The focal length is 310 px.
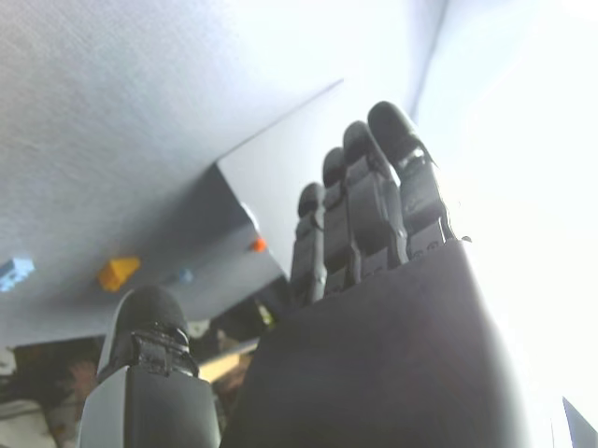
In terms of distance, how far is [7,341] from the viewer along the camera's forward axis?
1.124 ft

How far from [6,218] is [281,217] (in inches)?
7.51

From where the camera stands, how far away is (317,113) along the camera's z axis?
0.278 metres

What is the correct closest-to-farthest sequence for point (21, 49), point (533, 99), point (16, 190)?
point (21, 49) < point (16, 190) < point (533, 99)

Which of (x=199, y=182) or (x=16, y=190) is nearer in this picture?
(x=16, y=190)

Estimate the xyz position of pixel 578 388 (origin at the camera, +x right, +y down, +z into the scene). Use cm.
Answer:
(42.8, 24.9, 49.6)

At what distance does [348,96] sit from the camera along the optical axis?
279 millimetres

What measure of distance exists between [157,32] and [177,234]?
23.5cm

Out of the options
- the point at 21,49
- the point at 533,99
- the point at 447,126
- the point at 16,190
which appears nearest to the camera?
the point at 21,49

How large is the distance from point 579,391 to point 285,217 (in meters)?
0.586

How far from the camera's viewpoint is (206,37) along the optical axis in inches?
7.03

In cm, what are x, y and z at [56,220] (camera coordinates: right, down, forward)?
(-20.3, -1.4, 23.4)

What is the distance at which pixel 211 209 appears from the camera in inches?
13.74

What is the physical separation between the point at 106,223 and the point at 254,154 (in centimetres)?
14.4

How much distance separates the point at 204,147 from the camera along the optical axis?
0.256 metres

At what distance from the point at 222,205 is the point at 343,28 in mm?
217

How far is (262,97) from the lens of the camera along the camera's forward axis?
24.4cm

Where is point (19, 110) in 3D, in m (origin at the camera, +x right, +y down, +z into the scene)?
(-0.155, -0.066, 0.154)

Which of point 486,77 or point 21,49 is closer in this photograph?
point 21,49

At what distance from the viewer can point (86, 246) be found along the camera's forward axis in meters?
0.282

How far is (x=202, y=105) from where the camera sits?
0.218 metres

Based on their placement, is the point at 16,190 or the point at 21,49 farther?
the point at 16,190

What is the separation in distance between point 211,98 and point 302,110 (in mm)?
88
